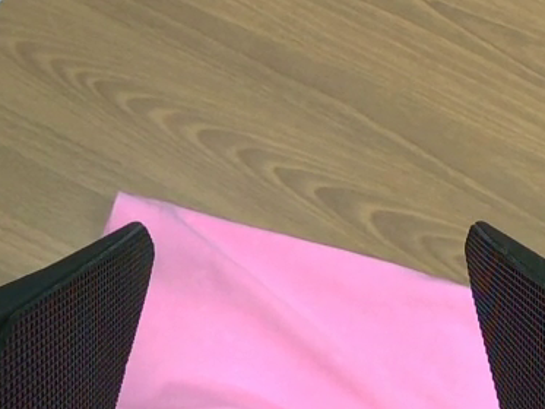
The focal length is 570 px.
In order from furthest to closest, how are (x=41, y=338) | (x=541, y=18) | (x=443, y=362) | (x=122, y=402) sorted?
(x=541, y=18) > (x=443, y=362) > (x=122, y=402) > (x=41, y=338)

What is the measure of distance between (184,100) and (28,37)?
0.098 meters

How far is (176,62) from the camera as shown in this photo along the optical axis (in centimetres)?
35.2

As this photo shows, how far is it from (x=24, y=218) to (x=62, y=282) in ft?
0.742

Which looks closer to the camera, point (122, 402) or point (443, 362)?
point (122, 402)

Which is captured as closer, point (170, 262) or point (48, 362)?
point (48, 362)

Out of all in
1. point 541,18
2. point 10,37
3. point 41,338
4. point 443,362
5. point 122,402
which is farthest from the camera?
point 541,18

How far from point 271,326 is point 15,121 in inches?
7.12

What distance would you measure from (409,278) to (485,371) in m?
0.066

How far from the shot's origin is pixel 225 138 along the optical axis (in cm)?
34.1

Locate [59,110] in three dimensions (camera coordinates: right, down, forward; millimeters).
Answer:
(-120, -54, 334)

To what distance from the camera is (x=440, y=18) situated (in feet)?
1.274

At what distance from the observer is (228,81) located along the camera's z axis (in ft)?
1.156

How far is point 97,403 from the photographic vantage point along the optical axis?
0.123 meters

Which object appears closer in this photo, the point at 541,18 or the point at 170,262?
the point at 170,262

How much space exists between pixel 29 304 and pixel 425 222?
0.907 ft

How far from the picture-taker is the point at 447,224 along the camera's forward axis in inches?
13.48

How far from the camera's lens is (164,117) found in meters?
0.340

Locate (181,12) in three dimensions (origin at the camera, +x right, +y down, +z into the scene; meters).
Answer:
(-0.057, -0.122, 0.362)

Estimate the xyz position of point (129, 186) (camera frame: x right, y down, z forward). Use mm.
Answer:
(-78, -11, 326)

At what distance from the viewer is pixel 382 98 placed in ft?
1.188

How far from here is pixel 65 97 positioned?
13.25 inches

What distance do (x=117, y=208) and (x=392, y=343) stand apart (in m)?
0.166
